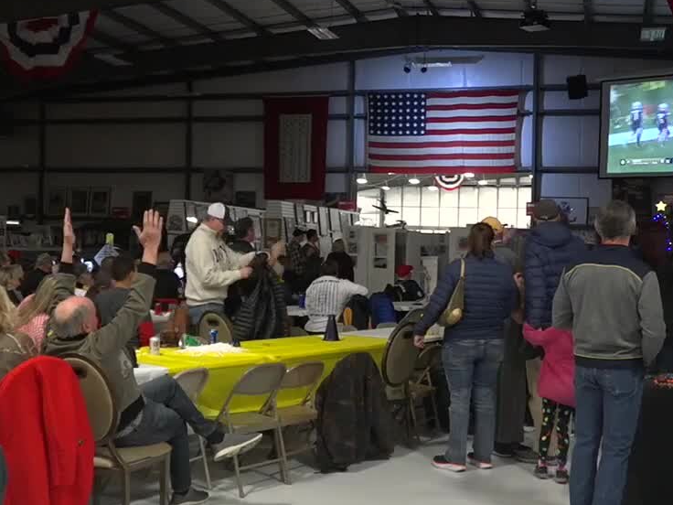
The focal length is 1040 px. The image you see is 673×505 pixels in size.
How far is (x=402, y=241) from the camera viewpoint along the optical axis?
12.6 metres

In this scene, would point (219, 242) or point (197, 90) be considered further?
point (197, 90)

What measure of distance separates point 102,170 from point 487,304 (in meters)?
16.6

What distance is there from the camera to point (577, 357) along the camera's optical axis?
4.54 meters

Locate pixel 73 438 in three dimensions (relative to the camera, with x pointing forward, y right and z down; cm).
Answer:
(389, -99, 70)

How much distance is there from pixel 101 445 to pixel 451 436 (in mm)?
2491

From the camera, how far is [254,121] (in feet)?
67.5

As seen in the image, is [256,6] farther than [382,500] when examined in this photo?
Yes

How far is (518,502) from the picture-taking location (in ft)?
18.1

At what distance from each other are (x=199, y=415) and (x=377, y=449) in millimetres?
1733

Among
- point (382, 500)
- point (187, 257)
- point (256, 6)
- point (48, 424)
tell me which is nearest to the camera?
point (48, 424)

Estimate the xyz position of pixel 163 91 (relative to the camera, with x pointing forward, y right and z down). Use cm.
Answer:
(2109, -353, -328)

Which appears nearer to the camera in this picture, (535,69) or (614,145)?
(614,145)

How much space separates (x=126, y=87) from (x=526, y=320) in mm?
16695

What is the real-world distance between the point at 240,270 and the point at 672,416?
288 cm

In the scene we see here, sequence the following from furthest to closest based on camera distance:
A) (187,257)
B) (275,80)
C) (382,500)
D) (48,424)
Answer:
1. (275,80)
2. (187,257)
3. (382,500)
4. (48,424)

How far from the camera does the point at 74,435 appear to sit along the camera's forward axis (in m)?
3.90

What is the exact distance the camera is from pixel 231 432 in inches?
213

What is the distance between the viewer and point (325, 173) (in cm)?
2010

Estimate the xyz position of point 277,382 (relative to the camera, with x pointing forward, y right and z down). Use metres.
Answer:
(5.43, -0.31, 0.68)

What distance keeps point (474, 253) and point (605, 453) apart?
1.88 metres

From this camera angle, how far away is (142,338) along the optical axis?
21.0 ft

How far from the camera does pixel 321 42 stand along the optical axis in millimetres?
17540
